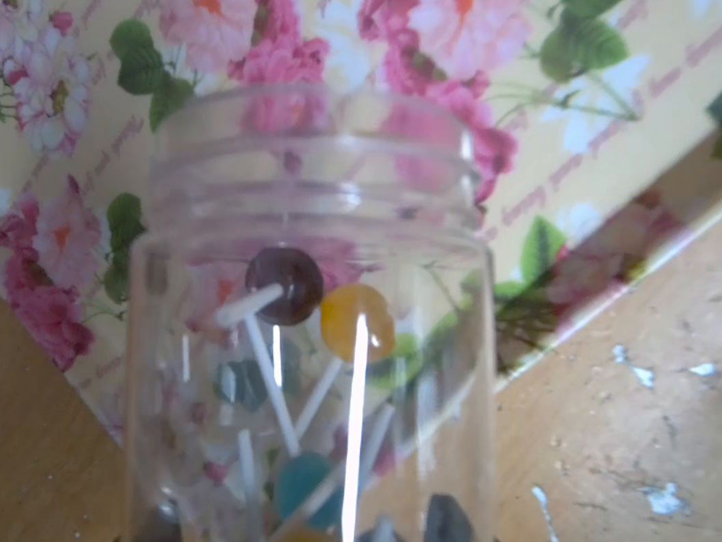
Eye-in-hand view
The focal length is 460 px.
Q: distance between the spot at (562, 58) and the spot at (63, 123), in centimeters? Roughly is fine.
About 15 centimeters
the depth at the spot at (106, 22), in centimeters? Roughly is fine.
About 13 centimeters
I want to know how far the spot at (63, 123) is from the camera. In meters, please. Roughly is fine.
About 0.14 meters
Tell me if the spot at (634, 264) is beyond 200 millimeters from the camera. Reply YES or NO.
NO
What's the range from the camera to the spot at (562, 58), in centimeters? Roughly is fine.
About 12 centimeters
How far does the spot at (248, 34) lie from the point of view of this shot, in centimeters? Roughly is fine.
About 13 centimeters
